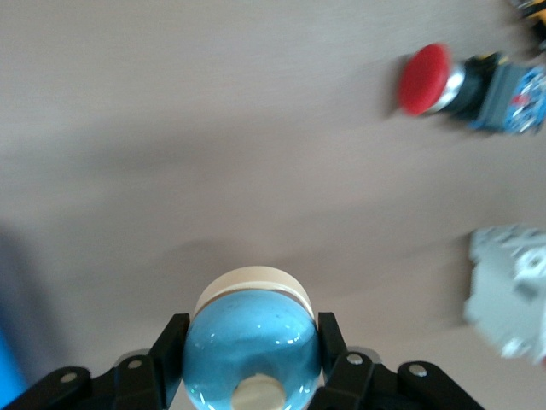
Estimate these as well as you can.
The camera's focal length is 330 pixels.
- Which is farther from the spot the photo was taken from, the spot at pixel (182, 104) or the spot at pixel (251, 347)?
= spot at pixel (182, 104)
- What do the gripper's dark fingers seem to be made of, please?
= Black plastic or coated metal
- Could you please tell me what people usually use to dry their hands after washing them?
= A towel
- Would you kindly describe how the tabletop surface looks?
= It is a plain, pale greyish-beige surface with soft, blurry shadows across it.
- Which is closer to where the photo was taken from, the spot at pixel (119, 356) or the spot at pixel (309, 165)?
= spot at pixel (309, 165)
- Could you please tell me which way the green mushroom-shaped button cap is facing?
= The cap is red, and it faces left.
